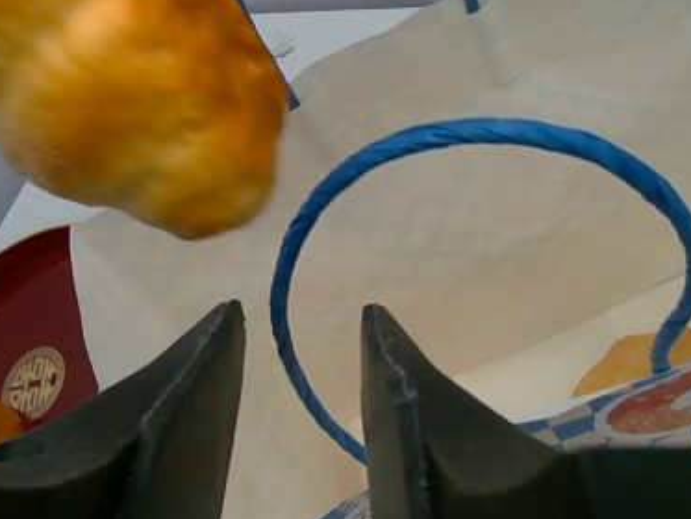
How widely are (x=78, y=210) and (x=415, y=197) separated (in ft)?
1.687

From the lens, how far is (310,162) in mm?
283

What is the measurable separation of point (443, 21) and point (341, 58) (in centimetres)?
4.0

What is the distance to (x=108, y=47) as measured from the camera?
9.4 centimetres

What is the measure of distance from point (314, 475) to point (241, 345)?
0.935 ft

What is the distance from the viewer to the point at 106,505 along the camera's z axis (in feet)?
0.201

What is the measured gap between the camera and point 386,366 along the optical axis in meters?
0.109

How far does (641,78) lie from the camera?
0.313m

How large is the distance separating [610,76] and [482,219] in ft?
0.277

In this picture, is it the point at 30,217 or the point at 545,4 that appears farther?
the point at 30,217

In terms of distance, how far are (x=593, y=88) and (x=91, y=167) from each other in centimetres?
25.7

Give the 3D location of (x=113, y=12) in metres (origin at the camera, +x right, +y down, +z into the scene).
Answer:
(-0.030, -0.032, 0.093)

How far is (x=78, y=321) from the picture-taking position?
65.3 cm

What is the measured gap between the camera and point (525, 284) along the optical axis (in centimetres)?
40.1

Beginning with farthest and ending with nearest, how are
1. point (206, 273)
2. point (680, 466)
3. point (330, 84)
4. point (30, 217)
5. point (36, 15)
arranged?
point (30, 217), point (206, 273), point (330, 84), point (36, 15), point (680, 466)

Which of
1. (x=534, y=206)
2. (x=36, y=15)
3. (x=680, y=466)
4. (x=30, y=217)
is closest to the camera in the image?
(x=680, y=466)

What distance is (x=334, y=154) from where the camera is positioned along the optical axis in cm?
28.5

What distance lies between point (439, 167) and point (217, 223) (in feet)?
0.689

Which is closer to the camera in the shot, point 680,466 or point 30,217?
point 680,466

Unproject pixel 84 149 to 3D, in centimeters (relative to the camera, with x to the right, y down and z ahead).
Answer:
(-3.7, -1.5, 10.0)

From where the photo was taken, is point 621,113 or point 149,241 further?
point 621,113

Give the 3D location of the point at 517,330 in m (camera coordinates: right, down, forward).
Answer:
(0.103, 0.042, 0.438)

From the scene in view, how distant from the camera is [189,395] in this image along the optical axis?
3.79 inches
